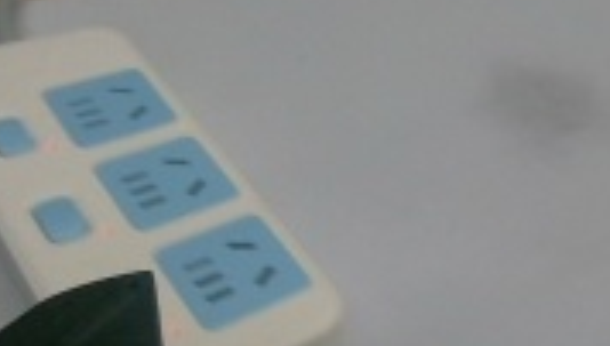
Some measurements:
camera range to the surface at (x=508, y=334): 24.7 cm.
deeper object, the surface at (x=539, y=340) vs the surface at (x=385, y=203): The surface at (x=385, y=203).
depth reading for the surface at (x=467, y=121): 33.1 cm.
